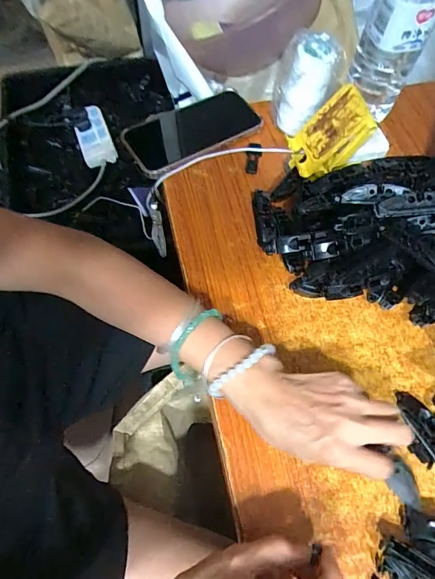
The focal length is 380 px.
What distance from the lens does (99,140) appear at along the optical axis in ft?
2.995

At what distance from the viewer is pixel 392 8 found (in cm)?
39.0

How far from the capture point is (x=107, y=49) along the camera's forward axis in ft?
3.329

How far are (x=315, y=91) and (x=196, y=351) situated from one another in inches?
12.95

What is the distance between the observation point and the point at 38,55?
1.643m

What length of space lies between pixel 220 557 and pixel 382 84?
1.722ft

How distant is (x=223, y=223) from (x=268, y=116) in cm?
18.9

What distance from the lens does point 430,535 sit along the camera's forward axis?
0.960 feet

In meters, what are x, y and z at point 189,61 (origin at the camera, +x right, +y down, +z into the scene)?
(-0.050, -0.417, 0.694)

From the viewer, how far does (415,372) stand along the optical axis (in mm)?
365

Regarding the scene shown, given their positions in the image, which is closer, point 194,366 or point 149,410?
point 194,366

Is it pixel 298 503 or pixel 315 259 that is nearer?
pixel 298 503

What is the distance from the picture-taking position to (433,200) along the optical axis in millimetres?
351

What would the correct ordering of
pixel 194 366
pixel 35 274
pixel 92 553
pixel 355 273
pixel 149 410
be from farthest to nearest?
pixel 149 410, pixel 92 553, pixel 355 273, pixel 194 366, pixel 35 274

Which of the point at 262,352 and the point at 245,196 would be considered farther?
the point at 245,196

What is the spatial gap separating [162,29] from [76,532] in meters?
0.772

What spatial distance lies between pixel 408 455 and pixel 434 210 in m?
0.223

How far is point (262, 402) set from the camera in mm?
298

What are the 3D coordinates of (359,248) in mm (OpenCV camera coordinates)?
(139, -40, 373)

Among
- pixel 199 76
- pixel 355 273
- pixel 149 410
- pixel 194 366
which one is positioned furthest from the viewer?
pixel 199 76

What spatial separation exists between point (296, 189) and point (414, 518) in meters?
0.335

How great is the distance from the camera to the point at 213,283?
39.7 cm

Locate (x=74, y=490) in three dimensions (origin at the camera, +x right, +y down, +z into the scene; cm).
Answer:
(-15.9, 22.3, 42.1)
